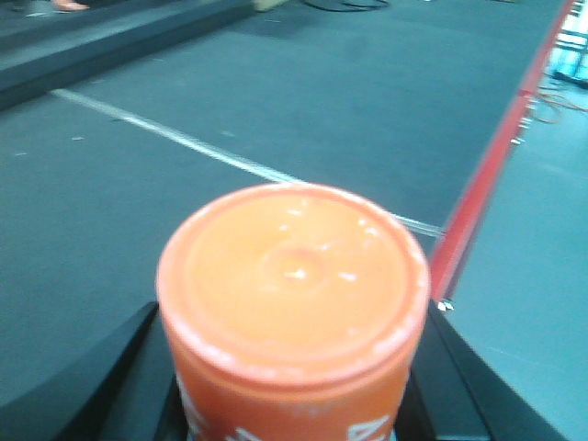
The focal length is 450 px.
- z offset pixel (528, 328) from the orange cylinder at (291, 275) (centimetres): 128.0
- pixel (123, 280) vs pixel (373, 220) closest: pixel (373, 220)
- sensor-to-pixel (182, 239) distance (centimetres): 9.4
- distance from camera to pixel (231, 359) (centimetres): 7.4
